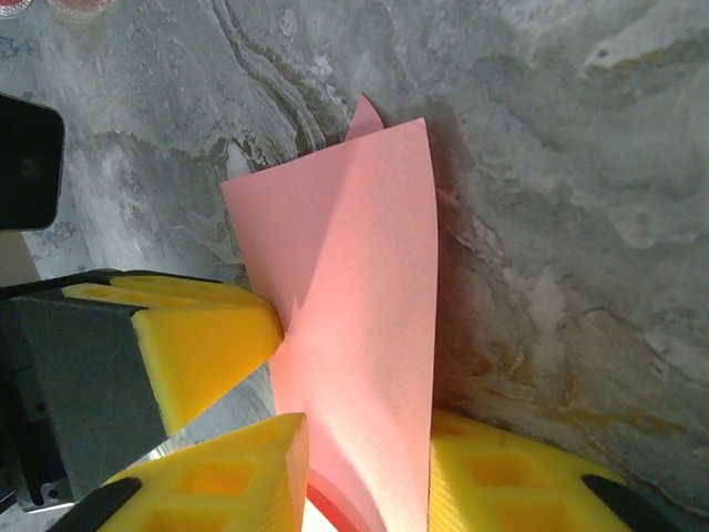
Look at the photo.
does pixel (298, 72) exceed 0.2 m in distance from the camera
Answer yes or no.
No.
